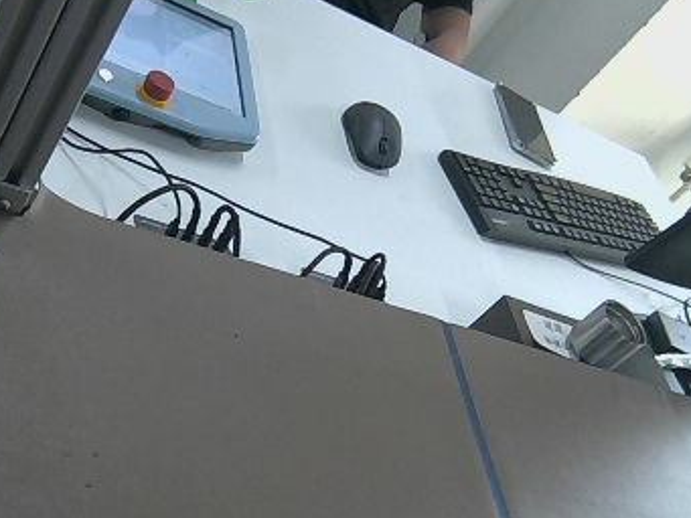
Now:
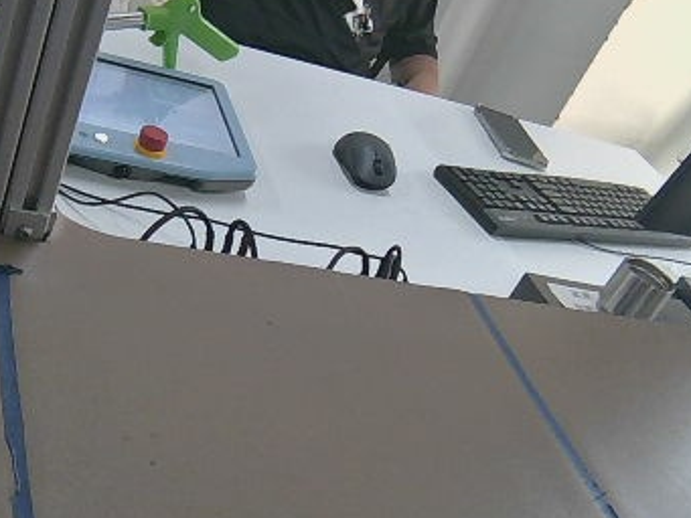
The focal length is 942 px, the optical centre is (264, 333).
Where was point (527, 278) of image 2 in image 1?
[505, 301]
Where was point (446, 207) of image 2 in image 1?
[443, 199]
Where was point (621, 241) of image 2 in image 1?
[606, 260]
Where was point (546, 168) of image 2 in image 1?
[551, 167]
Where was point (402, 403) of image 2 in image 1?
[350, 442]
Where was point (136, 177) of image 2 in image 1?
[135, 121]
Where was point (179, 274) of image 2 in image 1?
[154, 268]
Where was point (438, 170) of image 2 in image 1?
[443, 156]
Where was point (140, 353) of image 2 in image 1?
[98, 357]
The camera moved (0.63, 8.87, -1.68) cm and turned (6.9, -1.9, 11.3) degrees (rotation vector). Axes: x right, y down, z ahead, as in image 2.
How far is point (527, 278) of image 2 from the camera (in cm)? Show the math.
Match in image 1: (505, 301)
Lens distortion: small
Corrected for the turn = (505, 301) rotated by (-6.9, 1.9, -11.3) degrees = (539, 364)
Parallax in y = 364 - 278 = 86 px
Pixels from centre = 364 - 333 = 31 px
Depth = (focal length * move down - pixels from centre * move ahead) / parallax = (942 * 8.87 - 31 * (-1.68)) / 86 = (8355.54 - (-52.08)) / 86 = 8407.62 / 86 = 97.8 cm
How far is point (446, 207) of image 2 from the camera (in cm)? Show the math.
Match in image 1: (443, 199)
Lens distortion: small
Corrected for the turn = (443, 199) rotated by (-6.9, 1.9, -11.3) degrees = (455, 277)
Parallax in y = 277 - 207 = 70 px
Pixels from centre = 277 - 333 = -56 px
Depth = (focal length * move down - pixels from centre * move ahead) / parallax = (942 * 8.87 - (-56) * (-1.68)) / 70 = (8355.54 - 94.08) / 70 = 8261.46 / 70 = 118.0 cm
